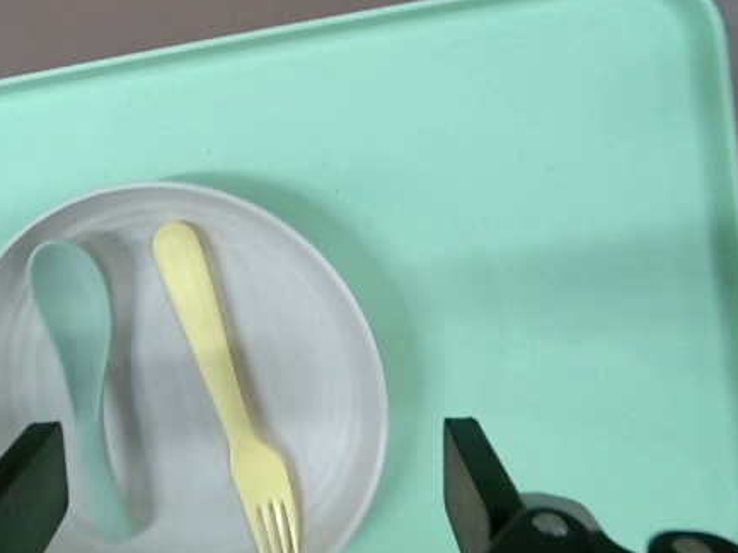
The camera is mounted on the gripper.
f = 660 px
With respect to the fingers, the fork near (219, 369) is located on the left.
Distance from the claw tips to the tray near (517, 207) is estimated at 17.0 centimeters.
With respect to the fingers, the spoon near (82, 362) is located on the left.
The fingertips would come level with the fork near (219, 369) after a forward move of 13.2 centimeters.
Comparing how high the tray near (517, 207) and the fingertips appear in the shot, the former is higher.
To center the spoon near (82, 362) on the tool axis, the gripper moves 8.6 centimeters to the left and 3.2 centimeters down.
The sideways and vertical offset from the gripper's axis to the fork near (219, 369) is 2.4 centimeters to the left and 3.6 centimeters down.
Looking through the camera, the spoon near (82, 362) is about 29.6 centimeters away.
